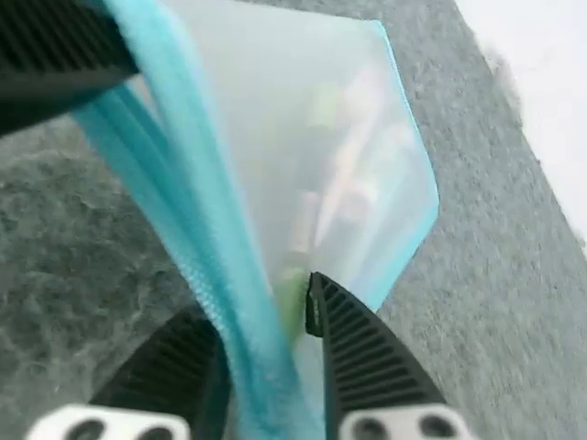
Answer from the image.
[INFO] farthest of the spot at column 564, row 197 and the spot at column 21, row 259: the spot at column 564, row 197
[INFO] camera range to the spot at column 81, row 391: 15 cm
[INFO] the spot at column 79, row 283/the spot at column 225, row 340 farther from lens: the spot at column 79, row 283
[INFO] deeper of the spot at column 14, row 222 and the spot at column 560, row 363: the spot at column 560, row 363
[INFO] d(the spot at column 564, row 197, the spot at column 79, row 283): 37 cm
